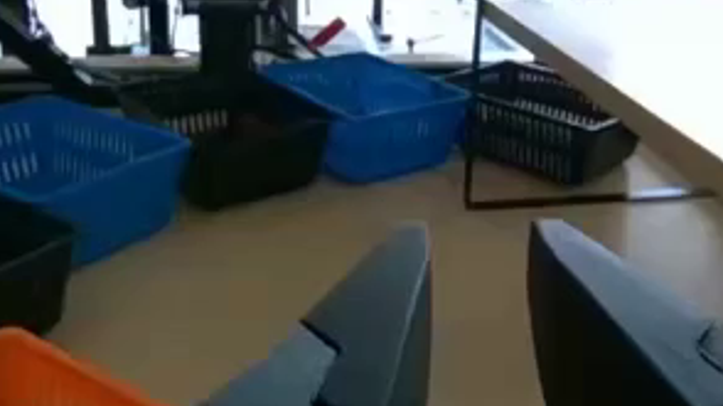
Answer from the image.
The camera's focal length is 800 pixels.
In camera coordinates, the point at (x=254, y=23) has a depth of 66.2 cm.
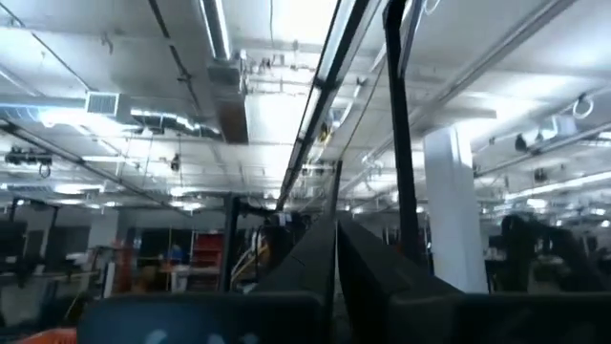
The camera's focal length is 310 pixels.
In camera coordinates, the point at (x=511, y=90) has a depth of 272.5 cm.
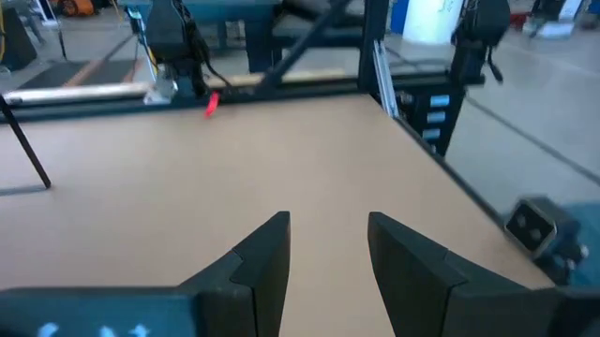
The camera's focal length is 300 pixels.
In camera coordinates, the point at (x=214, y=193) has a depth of 40.7 cm.
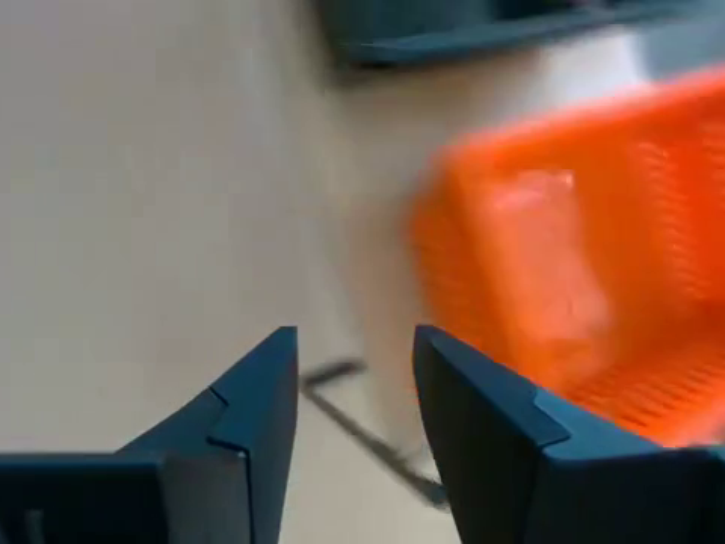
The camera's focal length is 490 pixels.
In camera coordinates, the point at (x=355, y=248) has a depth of 37.1 cm.
